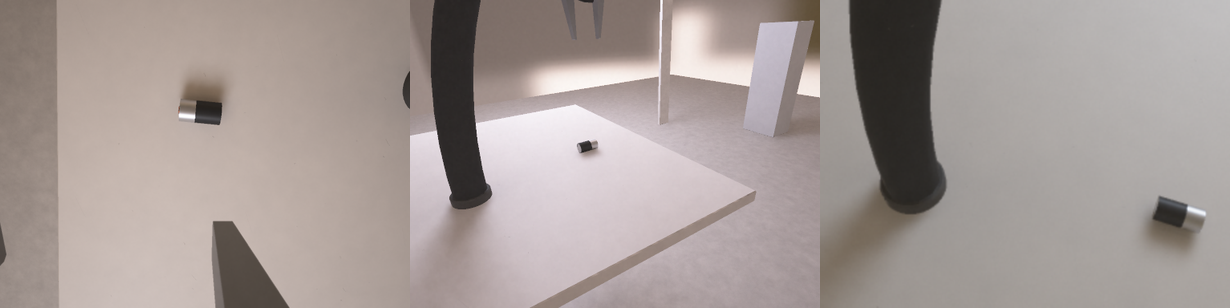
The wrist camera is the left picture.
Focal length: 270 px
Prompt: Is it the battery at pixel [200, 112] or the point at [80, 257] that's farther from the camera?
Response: The point at [80, 257] lies farther out.

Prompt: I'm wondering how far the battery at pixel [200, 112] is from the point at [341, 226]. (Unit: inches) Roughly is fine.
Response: That's roughly 13 in.

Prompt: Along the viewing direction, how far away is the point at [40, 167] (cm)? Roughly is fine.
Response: It's 120 cm away.

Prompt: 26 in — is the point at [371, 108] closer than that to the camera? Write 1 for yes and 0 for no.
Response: 1

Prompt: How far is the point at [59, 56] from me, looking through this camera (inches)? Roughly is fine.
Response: It's 15 in away.

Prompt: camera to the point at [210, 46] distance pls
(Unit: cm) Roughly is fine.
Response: Around 39 cm.

